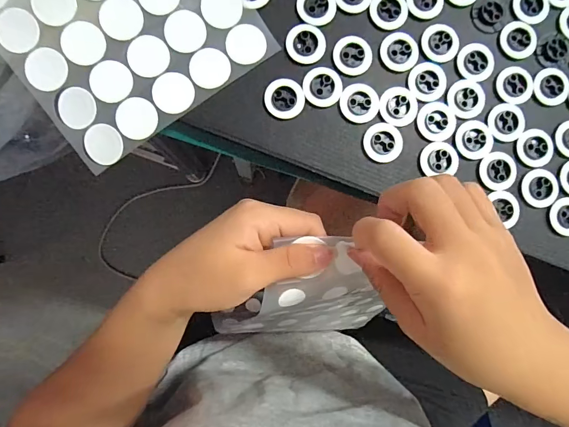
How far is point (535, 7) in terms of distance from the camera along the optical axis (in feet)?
0.910

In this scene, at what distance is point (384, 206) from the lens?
203 mm

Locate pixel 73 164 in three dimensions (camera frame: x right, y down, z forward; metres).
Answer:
(-0.571, -0.131, 0.983)

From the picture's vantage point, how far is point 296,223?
0.216m

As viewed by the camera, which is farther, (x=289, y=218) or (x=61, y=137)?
(x=61, y=137)

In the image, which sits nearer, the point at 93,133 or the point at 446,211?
the point at 446,211

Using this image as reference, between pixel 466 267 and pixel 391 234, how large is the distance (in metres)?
0.037

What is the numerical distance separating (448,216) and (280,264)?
3.58 inches

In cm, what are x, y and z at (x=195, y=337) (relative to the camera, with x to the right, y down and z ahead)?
(-9.6, 13.4, 39.3)

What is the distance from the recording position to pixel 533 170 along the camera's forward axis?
27.3 cm

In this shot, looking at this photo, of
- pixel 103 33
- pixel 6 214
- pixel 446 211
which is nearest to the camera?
pixel 446 211

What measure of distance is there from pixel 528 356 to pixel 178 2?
301mm

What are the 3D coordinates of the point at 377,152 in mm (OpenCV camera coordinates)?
(67, -44, 263)

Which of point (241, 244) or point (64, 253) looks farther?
point (64, 253)

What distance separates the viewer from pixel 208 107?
0.260m

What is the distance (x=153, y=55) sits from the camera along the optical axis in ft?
0.831

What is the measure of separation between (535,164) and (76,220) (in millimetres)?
1058

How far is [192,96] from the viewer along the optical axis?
0.257 m

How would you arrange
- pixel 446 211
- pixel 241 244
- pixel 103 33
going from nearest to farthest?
pixel 446 211, pixel 241 244, pixel 103 33

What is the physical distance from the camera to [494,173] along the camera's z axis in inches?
10.56

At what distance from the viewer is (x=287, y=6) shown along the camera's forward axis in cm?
26.3

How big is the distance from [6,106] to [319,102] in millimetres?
225

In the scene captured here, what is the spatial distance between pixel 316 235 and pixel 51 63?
0.702ft
